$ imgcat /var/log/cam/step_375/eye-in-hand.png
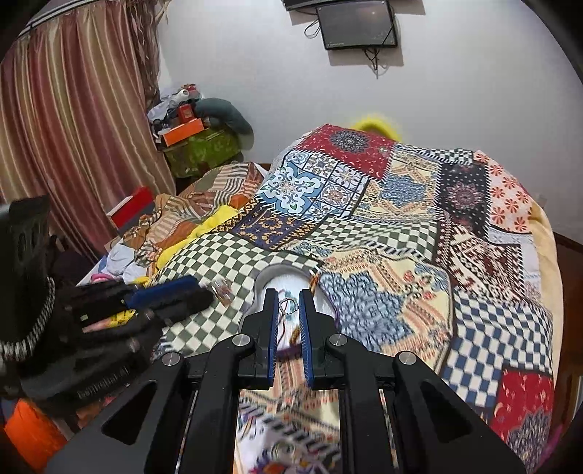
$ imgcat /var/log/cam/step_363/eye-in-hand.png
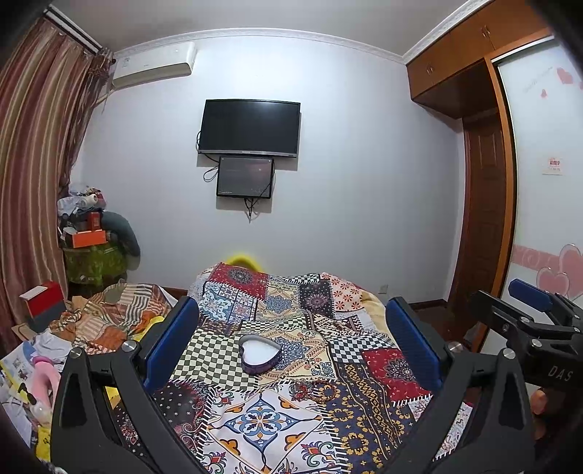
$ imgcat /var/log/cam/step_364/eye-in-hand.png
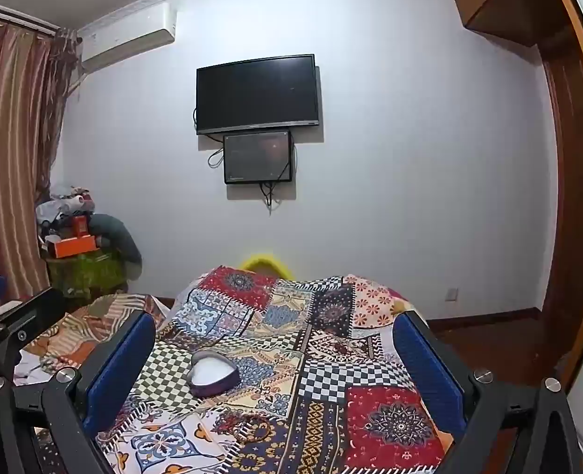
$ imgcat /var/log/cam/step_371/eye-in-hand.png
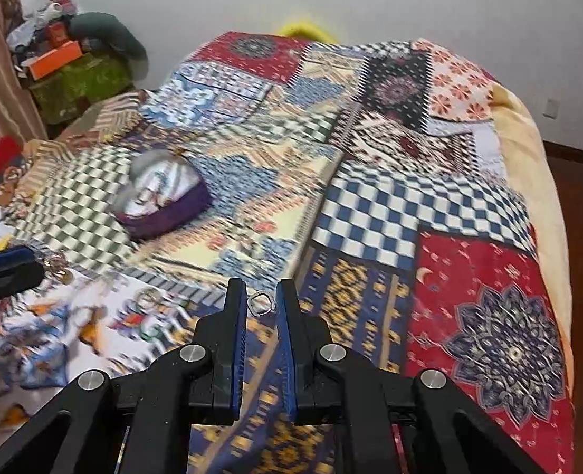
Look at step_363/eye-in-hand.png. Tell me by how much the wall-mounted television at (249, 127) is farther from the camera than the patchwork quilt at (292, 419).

1.21 meters

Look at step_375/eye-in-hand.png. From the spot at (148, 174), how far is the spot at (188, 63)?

1.03 meters

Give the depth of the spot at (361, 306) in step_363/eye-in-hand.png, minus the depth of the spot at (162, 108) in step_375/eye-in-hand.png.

-0.53 meters

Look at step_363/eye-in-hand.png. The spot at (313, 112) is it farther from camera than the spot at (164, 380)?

yes

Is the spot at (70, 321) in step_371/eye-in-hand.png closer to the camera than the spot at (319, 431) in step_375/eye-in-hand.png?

no

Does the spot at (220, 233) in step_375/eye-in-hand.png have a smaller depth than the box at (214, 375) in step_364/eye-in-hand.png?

yes

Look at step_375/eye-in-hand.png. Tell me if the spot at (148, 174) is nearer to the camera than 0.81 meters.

no

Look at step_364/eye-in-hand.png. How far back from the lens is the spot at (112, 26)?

1.43 meters

